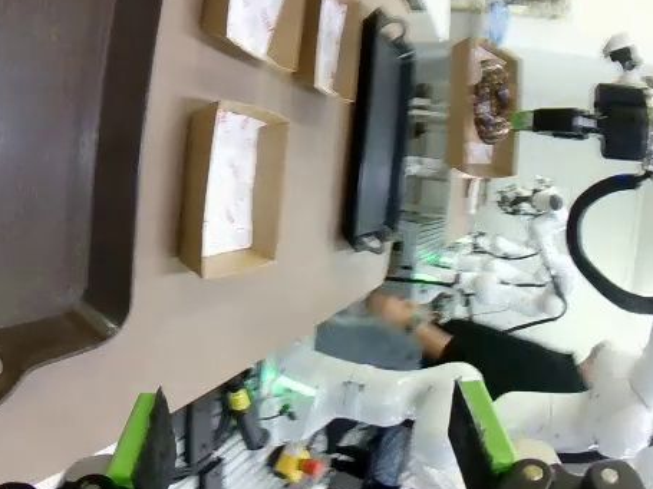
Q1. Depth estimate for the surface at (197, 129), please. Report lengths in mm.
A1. 397 mm

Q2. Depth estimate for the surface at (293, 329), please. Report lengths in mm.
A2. 667 mm

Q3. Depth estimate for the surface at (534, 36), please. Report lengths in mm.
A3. 3848 mm

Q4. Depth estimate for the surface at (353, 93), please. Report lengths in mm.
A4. 742 mm

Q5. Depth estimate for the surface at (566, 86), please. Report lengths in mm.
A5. 4154 mm

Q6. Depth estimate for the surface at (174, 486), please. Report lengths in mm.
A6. 714 mm

